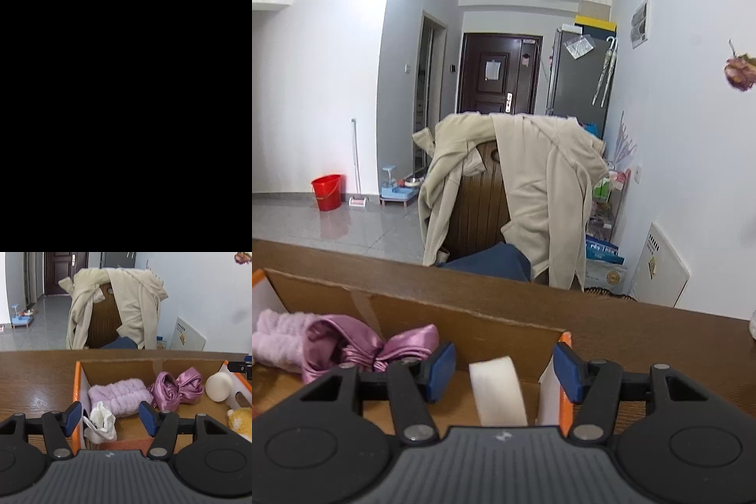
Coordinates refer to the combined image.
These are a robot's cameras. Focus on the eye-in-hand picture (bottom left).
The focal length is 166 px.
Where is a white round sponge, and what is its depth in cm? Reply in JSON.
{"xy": [219, 386], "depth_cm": 26.6}
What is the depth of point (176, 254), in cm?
115.7
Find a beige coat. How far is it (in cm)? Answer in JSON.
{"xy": [118, 305], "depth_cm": 82.8}
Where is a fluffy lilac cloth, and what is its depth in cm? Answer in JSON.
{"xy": [119, 397], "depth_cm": 24.3}
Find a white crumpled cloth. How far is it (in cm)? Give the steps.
Location: (101, 423)
Endpoints: (85, 423), (115, 422)
Span in pixels = sqrt((115 - 85)**2 + (423 - 422)**2) = 30 px
True span ~ 3.5 cm
Distance from the camera = focal length * true span / span in pixels = 166 * 3.5 / 30 = 19.4 cm
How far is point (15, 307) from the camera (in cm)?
206.5
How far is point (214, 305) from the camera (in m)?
0.831
